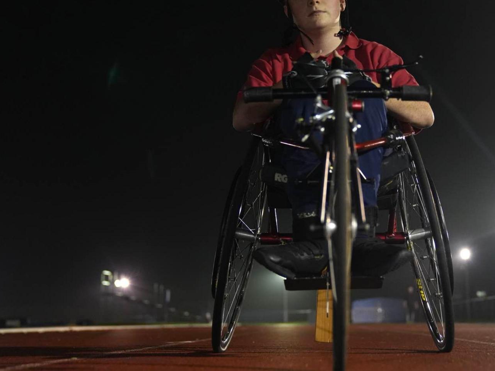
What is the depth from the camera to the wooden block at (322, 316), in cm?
456.2
